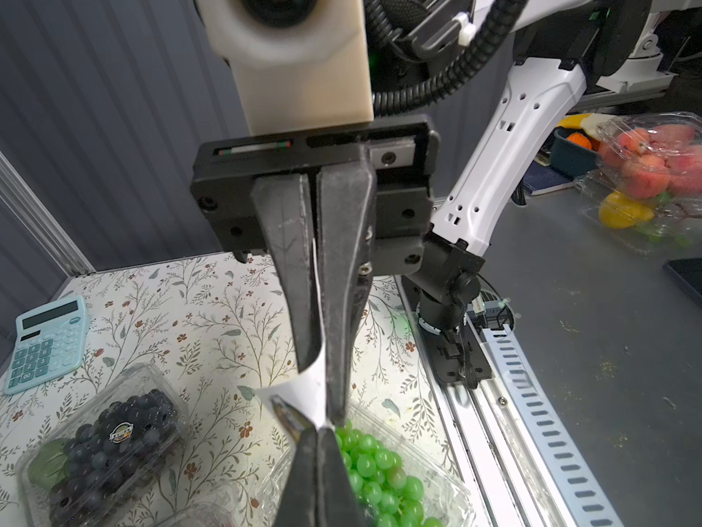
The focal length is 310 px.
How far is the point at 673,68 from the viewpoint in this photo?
3.404ft

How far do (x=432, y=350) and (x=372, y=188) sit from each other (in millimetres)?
387

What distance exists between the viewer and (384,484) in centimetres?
31.3

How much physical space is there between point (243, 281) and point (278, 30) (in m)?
0.569

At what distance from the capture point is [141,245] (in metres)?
0.697

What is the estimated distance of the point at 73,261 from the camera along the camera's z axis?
679 millimetres

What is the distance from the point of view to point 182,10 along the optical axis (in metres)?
0.455

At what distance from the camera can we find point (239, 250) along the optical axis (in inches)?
5.88

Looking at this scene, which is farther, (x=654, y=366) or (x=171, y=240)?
(x=171, y=240)

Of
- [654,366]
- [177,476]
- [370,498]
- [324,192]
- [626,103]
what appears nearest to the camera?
[324,192]

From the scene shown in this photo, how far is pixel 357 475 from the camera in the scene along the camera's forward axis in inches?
12.01

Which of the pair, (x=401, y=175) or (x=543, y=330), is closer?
(x=401, y=175)

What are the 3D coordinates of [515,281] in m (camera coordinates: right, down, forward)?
(0.267, 0.027, 0.548)

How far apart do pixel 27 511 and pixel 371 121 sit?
1.562 feet

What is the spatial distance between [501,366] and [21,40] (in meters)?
0.864

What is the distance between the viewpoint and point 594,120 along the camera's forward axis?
74.0 cm

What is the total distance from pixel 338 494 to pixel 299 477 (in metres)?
0.010

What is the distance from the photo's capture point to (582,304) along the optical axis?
0.506 m

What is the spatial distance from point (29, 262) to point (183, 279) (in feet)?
1.117

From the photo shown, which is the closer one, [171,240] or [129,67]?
[129,67]

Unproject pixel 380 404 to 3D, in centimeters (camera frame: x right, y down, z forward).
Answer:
(3.6, 17.3, 41.4)

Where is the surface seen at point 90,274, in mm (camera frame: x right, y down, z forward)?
(-662, 25, 713)

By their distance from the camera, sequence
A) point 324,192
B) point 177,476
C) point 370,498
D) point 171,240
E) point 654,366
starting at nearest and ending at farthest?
point 324,192, point 370,498, point 177,476, point 654,366, point 171,240
